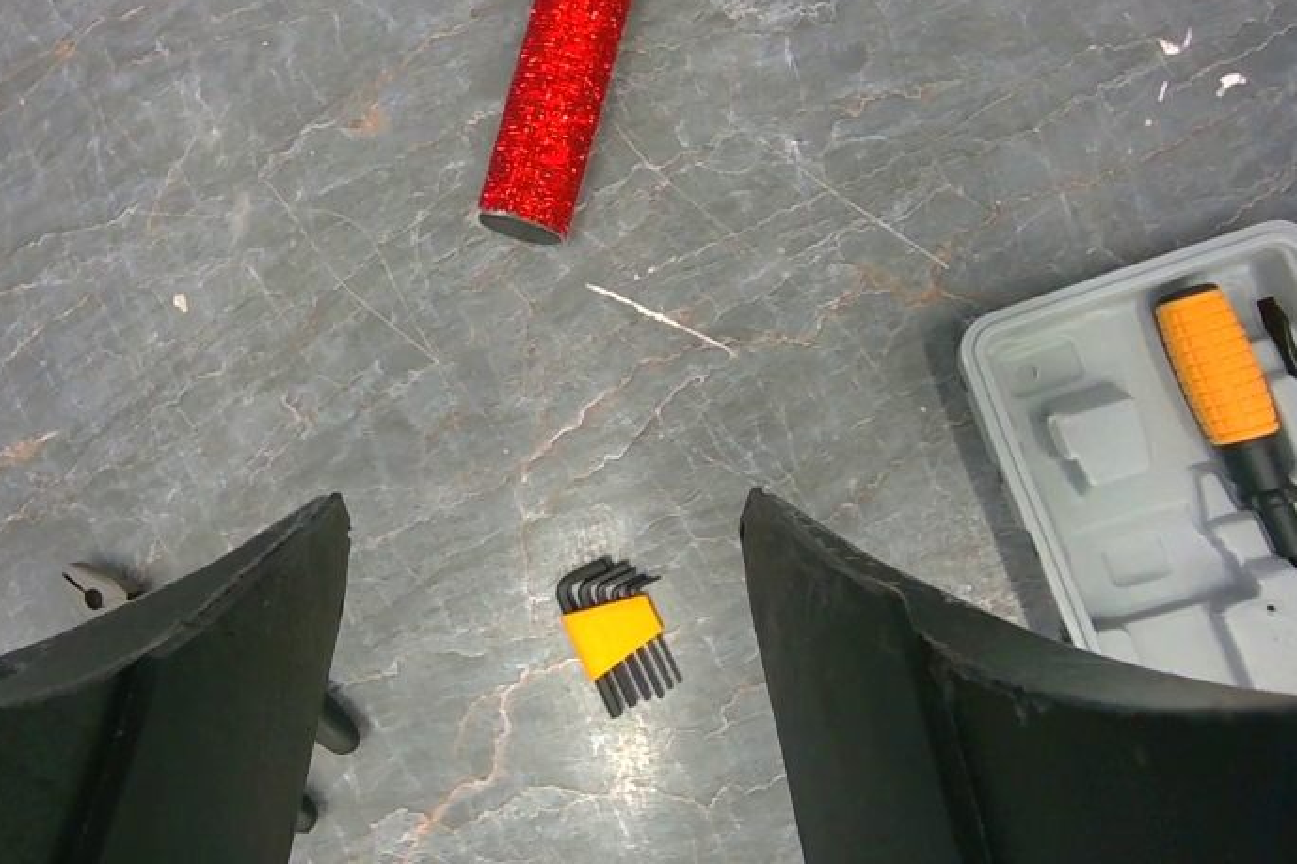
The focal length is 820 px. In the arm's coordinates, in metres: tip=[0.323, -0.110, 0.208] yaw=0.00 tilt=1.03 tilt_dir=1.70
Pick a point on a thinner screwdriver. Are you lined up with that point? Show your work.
Thinner screwdriver: at (1216, 373)
Spot straight below the gripper: (653, 521)
Offset right in the image: about 0.198 m
Offset up in the image: about 0.049 m
Image right, in the arm's axes = (cos(yaw), sin(yaw)) = (cos(0.00), sin(0.00)) = (1.000, 0.000)
Image up, in the arm's axes = (-sin(yaw), cos(yaw)) = (0.000, 1.000)
Move = offset right * image right + offset up * image up = 0.198 * (1.000, 0.000) + 0.049 * (0.000, 1.000) = (0.198, 0.049) m
Target = tip + move = (0.323, -0.110) + (0.198, 0.049) = (0.521, -0.061) m
Distance to move = sqrt(0.198^2 + 0.049^2) = 0.204 m
Lined up (within 0.02 m)? 0.204 >= 0.02, so no
